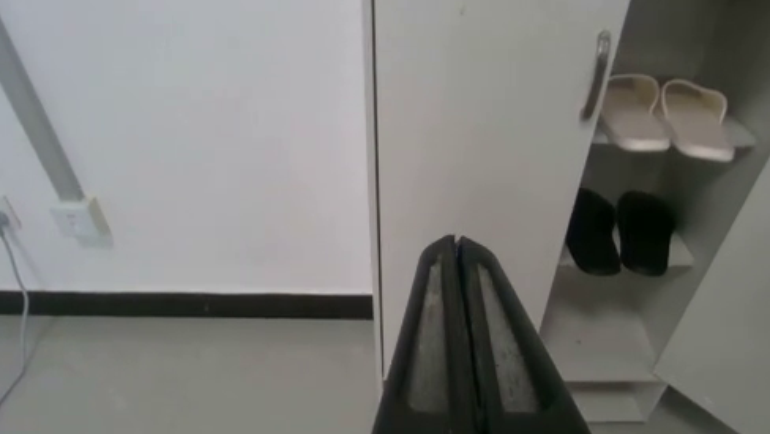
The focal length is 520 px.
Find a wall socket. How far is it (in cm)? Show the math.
Position in the image: (78, 220)
Endpoints: (72, 202), (87, 239)
Apparent span = √((87 - 72)² + (239 - 202)²) = 40 px
Real span ≈ 7.8 cm
Depth = focal length · real span / apparent span = 520 · 7.8 / 40 = 101.4 cm
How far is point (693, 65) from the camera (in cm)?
80.8
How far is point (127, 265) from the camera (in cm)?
106.5
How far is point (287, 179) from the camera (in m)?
0.933
